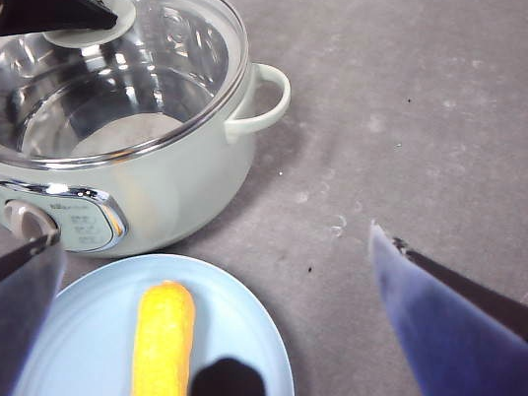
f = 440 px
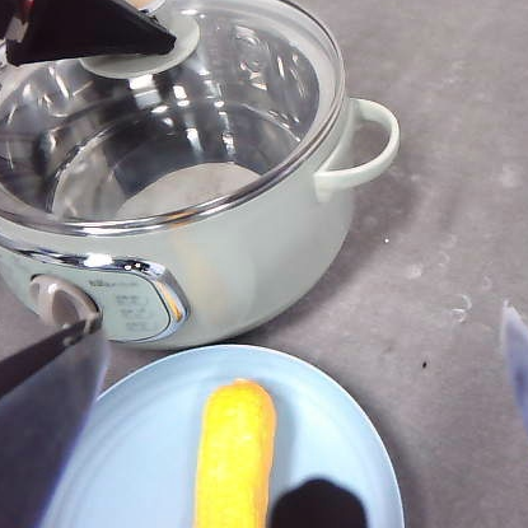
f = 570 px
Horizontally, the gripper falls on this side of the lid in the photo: right
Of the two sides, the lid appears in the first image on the left.
